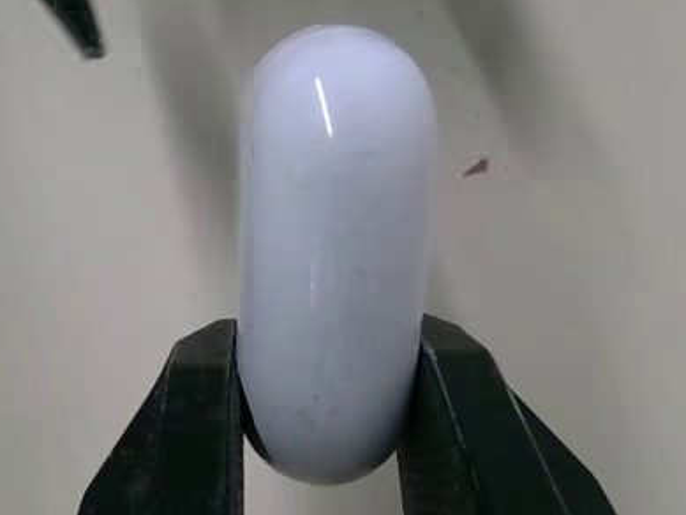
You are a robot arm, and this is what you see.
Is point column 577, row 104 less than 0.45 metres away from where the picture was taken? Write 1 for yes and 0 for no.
1
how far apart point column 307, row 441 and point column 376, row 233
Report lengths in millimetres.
23 millimetres
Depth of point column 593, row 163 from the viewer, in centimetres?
17.8 centimetres
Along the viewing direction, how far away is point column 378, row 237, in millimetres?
71 millimetres
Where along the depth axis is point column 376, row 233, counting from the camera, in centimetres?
7.0 centimetres
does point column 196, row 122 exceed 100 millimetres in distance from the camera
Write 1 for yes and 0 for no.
1
